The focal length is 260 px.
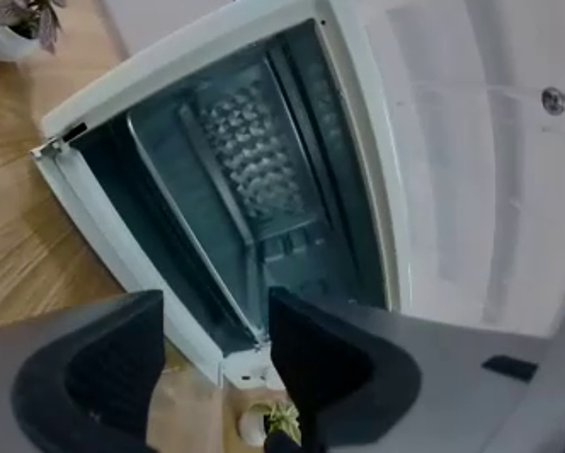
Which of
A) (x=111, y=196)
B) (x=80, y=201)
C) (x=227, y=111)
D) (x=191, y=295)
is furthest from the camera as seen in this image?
(x=227, y=111)

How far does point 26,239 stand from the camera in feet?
0.411

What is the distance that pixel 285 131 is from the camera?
40.9cm

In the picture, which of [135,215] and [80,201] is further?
[135,215]

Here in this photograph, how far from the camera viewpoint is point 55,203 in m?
0.156

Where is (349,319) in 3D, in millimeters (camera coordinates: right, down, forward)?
(19, 26, 74)

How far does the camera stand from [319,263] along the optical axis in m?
0.407

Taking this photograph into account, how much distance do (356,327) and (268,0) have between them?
0.541ft

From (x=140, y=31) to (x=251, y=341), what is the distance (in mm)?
550

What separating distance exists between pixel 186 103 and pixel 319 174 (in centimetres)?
23.6

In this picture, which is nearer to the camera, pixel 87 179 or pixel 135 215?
pixel 87 179

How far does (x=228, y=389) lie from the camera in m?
0.388

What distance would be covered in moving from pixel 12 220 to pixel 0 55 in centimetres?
13.5

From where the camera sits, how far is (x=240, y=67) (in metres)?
0.336

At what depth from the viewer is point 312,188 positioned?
47.1 cm

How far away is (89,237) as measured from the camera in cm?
16.2

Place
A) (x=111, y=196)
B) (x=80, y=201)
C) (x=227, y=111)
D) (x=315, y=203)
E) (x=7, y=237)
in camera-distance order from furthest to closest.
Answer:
1. (x=315, y=203)
2. (x=227, y=111)
3. (x=111, y=196)
4. (x=80, y=201)
5. (x=7, y=237)

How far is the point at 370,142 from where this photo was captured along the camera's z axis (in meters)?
0.181

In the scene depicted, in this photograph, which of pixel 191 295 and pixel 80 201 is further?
pixel 191 295

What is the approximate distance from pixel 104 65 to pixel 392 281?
1.530 ft

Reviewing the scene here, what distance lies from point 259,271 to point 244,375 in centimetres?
15.9

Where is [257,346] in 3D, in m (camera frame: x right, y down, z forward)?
(-0.026, 0.153, 0.326)

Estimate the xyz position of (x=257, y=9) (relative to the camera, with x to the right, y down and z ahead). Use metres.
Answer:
(-0.008, -0.126, 0.117)
